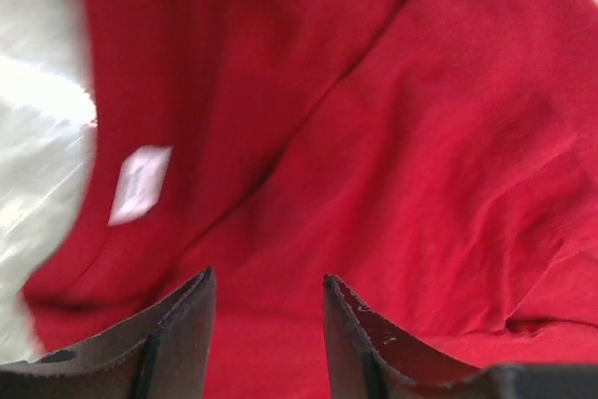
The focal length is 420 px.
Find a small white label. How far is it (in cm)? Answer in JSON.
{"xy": [142, 171], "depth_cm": 16.2}
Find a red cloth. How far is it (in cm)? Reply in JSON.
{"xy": [404, 134], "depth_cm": 18.2}
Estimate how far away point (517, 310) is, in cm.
28.6
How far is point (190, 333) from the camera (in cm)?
11.0
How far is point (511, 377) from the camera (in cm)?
3.2
